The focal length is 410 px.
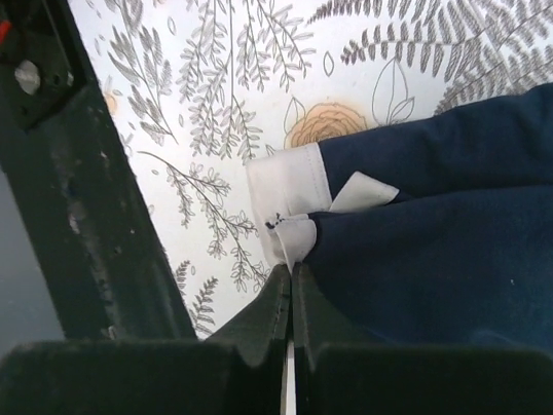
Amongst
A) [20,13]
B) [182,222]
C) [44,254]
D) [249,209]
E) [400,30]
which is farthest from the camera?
[44,254]

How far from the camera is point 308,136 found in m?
0.178

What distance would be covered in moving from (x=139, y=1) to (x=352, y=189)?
158 millimetres

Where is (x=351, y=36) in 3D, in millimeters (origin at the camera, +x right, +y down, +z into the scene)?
(30, -69, 164)

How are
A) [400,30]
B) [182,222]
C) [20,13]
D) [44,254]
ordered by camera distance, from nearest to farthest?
[400,30] → [182,222] → [20,13] → [44,254]

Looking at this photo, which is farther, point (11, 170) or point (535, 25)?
point (11, 170)

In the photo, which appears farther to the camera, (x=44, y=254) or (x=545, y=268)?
(x=44, y=254)

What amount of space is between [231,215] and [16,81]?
18.4cm

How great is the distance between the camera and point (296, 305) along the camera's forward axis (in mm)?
102

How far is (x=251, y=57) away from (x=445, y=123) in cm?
9.3

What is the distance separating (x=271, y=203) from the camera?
6.14 inches

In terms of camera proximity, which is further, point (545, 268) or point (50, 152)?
point (50, 152)

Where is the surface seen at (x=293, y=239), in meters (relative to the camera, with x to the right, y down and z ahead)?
(0.006, 0.012, 0.144)

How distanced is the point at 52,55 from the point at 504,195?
258mm

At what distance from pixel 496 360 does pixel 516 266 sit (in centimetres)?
11.9

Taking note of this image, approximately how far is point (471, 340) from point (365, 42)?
0.399ft

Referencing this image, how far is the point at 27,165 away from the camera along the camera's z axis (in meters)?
0.287

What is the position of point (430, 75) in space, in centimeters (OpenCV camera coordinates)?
(5.8, -5.0, 15.0)

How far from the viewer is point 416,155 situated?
0.148 m

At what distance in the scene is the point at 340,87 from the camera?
0.168 meters

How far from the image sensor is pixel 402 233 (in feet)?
0.475

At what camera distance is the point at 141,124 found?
0.228 m

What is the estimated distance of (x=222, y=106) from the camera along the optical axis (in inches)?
7.85
